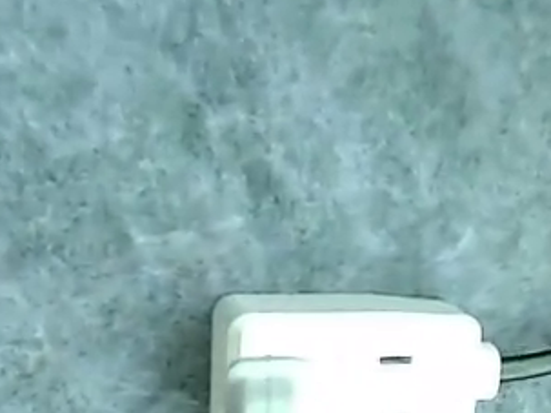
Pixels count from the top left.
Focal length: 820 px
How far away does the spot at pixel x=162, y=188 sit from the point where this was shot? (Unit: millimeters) 157mm.
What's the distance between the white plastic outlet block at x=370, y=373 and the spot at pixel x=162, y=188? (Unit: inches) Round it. 2in.
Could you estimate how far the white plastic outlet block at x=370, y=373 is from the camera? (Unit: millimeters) 148mm.
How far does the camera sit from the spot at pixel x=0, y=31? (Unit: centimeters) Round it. 15cm.
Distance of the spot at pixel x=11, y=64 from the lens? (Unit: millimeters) 148mm.
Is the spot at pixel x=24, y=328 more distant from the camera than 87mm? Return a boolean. True
